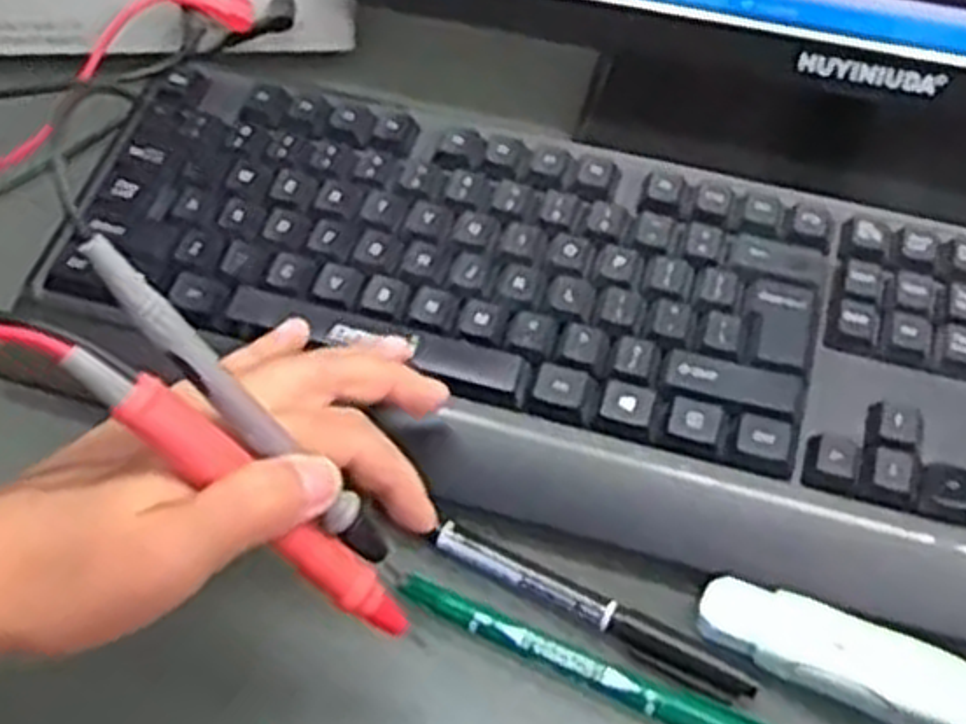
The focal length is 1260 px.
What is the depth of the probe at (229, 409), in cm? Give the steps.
Opposite edges: (80, 243), (383, 557)
Real size ≈ 12.0 cm
Size in the image = sqrt((383 - 80)^2 + (557 - 243)^2) = 436 px
Depth = focal length * real size / size in the image = 1260 * 12.0 / 436 = 34.7 cm
